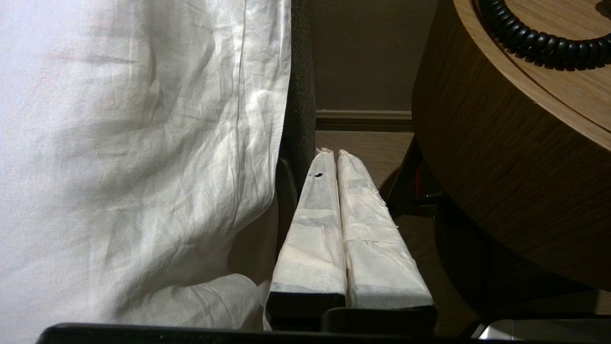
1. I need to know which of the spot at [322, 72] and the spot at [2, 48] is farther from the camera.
The more distant is the spot at [322, 72].
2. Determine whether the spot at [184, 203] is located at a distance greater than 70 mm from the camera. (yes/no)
Yes
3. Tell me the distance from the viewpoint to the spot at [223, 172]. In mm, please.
199 mm.
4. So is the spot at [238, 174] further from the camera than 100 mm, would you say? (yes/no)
Yes
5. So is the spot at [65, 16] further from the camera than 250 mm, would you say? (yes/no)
No
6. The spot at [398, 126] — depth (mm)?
Somewhere near 883 mm.
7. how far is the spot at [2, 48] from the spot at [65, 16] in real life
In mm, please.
Just about 29 mm.
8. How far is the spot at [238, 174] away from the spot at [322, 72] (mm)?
Roughly 581 mm in a straight line.
